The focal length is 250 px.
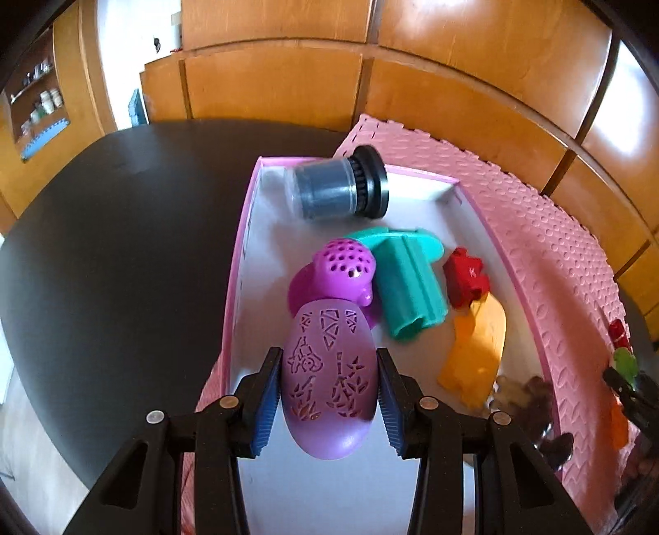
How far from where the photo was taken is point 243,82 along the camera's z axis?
33.6 centimetres

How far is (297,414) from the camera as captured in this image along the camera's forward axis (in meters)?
0.089

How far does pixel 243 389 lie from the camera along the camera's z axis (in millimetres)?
83

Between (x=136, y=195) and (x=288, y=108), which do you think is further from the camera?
(x=288, y=108)

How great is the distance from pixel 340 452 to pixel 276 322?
7.9 cm

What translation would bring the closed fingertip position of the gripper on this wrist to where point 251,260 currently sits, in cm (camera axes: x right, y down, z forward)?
(-5.0, -5.2, 2.8)

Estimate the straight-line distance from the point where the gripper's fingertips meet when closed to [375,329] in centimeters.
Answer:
3.3

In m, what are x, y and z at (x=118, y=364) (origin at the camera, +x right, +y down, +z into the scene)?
(-0.159, 0.058, 0.136)

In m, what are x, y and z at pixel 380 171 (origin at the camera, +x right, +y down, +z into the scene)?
(0.034, -0.075, 0.150)

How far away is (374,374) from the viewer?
3.93 inches

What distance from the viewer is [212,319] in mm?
165

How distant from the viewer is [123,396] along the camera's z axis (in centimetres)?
12.4

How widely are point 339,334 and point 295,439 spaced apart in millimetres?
49

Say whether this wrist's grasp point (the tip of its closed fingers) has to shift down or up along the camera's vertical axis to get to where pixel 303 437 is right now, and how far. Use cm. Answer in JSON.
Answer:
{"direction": "down", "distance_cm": 2.4}

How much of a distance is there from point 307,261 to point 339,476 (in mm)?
130

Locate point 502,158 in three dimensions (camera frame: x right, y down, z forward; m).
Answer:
(0.301, -0.221, 0.317)

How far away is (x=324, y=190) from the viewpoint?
0.508 ft

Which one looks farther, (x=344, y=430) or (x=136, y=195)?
(x=136, y=195)

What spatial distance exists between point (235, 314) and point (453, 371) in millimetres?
122

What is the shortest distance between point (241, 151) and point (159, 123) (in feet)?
1.152

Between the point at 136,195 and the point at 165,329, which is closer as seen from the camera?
the point at 165,329

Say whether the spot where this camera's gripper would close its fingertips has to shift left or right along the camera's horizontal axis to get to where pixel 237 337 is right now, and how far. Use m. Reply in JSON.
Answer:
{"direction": "left", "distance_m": 0.048}

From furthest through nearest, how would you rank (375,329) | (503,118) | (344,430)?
(503,118)
(375,329)
(344,430)

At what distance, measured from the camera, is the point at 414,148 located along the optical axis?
0.965 ft

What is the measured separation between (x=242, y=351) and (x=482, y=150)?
45.1cm

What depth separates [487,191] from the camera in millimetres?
268

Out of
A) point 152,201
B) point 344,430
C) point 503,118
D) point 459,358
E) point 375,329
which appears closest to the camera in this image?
point 344,430
